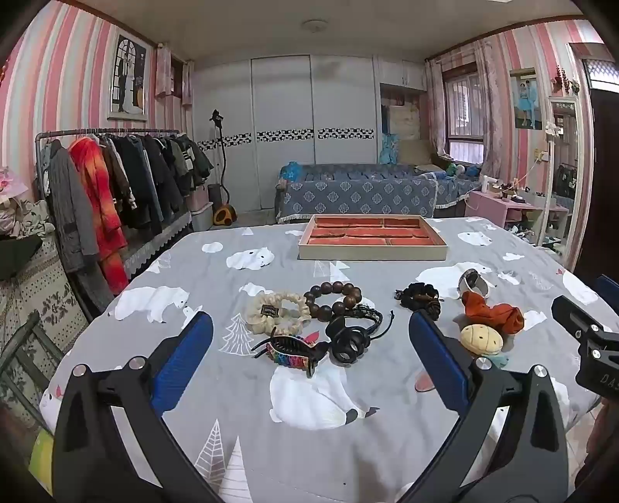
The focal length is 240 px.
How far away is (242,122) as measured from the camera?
10.686 ft

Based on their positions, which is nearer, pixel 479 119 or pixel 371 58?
pixel 479 119

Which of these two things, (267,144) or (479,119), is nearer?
(479,119)

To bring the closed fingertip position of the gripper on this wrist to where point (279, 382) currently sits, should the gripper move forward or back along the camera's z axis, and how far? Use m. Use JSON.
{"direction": "forward", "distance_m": 0.107}

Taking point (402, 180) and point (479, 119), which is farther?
point (479, 119)

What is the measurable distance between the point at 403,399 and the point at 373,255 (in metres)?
0.329

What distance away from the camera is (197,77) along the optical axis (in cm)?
282.9

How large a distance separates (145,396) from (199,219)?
310.2 cm

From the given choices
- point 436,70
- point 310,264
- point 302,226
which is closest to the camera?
point 310,264

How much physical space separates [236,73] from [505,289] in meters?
4.076

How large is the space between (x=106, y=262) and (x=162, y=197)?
0.880 m

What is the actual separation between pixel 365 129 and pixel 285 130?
4.159ft

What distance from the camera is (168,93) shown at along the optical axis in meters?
2.104

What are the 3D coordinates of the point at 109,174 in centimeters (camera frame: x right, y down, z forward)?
(-122.0, -44.0, 103.1)

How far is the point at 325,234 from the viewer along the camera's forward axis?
65.0 centimetres

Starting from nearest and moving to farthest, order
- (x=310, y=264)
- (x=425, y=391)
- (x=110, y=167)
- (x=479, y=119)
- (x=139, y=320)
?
1. (x=425, y=391)
2. (x=139, y=320)
3. (x=310, y=264)
4. (x=110, y=167)
5. (x=479, y=119)

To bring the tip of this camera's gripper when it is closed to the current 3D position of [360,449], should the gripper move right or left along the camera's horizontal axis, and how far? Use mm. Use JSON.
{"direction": "right", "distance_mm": 46}

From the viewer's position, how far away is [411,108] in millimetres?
3377

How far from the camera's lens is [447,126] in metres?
3.004

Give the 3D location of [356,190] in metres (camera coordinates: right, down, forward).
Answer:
(0.365, -0.433, 1.778)

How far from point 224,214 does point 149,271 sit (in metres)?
2.988

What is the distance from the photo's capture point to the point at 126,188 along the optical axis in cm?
113.2

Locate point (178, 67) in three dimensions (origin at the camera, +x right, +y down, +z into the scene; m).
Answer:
(-1.992, -2.740, 2.470)

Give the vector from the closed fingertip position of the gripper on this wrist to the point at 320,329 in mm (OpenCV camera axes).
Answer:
(17, 80, 189)

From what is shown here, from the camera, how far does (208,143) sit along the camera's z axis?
130.47 inches

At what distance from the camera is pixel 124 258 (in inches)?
53.05

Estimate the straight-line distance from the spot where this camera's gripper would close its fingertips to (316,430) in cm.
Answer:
14.7
